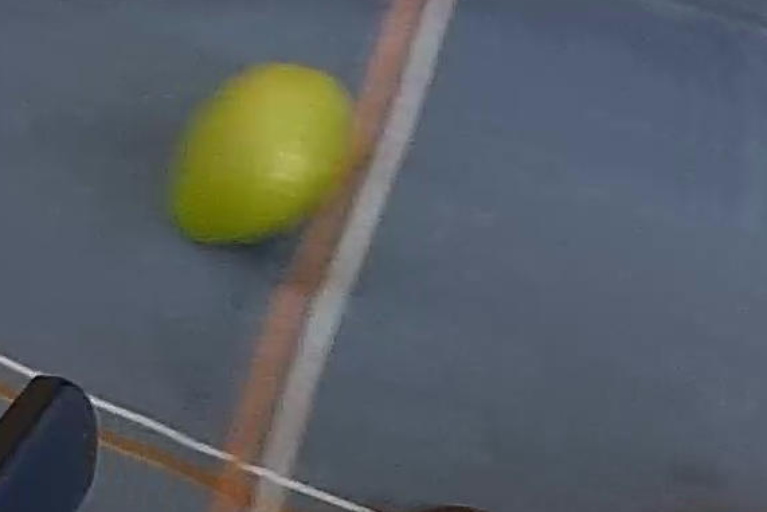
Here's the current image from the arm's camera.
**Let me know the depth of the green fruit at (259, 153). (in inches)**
Approx. 7.6 inches

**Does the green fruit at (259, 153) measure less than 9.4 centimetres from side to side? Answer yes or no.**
Yes

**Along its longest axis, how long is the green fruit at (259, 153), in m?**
Approx. 0.054 metres

